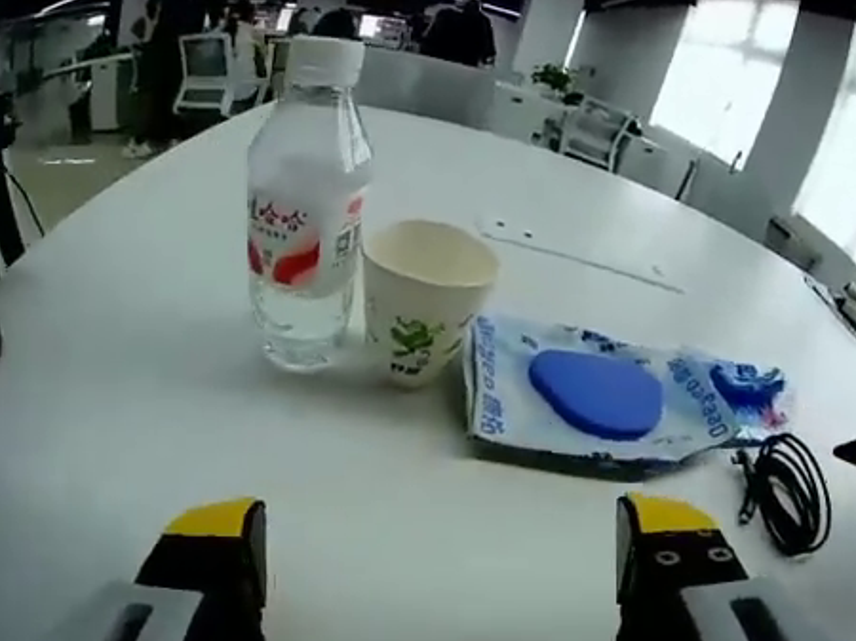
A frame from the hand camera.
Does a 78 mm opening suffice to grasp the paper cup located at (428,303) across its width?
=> yes
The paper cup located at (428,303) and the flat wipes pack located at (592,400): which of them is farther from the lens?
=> the flat wipes pack
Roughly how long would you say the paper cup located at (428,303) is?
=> 83 mm
